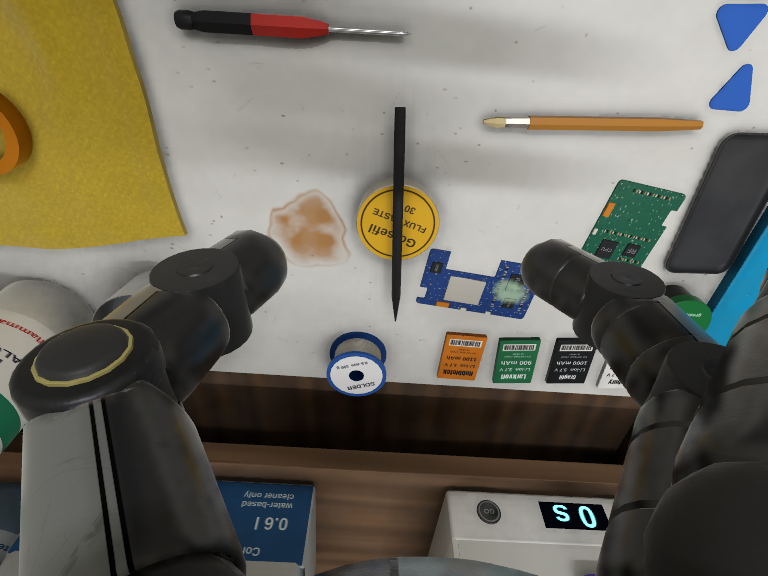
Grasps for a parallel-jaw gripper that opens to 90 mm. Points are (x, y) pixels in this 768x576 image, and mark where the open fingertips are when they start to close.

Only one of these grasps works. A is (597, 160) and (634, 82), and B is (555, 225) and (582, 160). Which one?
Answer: A

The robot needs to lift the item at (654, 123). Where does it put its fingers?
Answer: [[584, 147], [598, 96]]

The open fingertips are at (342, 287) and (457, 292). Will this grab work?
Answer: No

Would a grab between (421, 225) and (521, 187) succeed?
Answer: No

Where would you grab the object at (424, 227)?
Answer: [[345, 235], [452, 200]]

